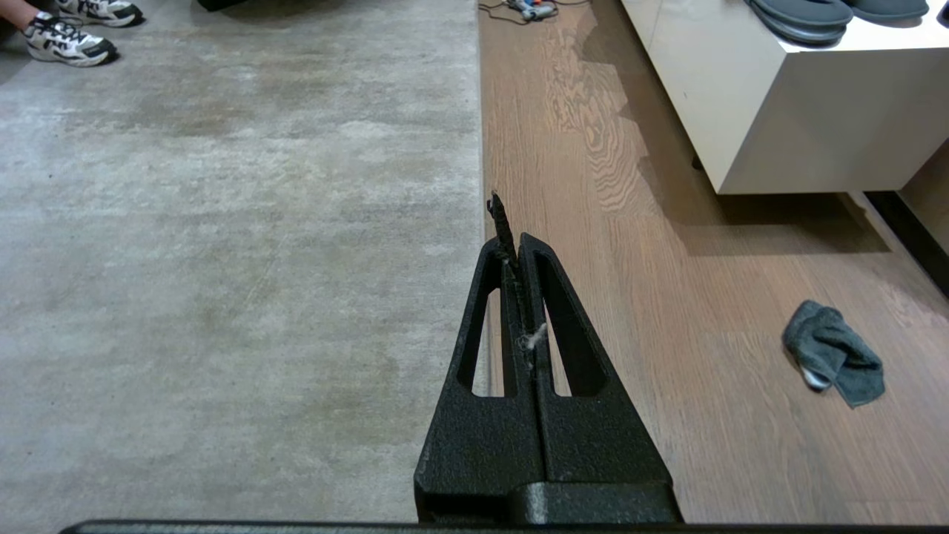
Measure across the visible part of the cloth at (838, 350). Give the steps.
Physical size: about 12.0 cm
Endpoints: (805, 380), (858, 334)
Size in the image = sqrt((858 - 805)^2 + (380 - 334)^2) = 70 px
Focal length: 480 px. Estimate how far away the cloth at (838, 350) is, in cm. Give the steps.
Depth = focal length * physical size / size in the image = 480 * 12.0 / 70 = 82.3 cm
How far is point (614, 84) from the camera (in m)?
1.437
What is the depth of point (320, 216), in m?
1.087
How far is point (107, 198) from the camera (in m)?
1.136
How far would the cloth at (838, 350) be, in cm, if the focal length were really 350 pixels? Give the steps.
Depth = focal length * physical size / size in the image = 350 * 12.0 / 70 = 60.0 cm
